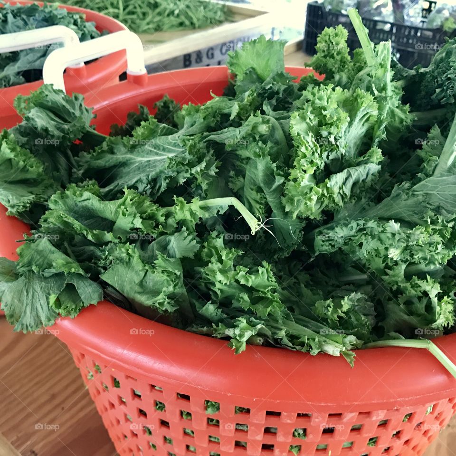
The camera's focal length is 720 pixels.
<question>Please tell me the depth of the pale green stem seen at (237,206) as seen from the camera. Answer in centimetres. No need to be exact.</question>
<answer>69 cm from the camera.</answer>
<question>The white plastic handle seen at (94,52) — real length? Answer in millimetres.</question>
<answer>Looks like 122 mm.</answer>
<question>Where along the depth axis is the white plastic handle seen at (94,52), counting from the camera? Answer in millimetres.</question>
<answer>It's 863 mm away.</answer>
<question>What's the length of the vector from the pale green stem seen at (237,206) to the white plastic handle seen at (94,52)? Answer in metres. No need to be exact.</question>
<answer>They're about 0.31 m apart.</answer>
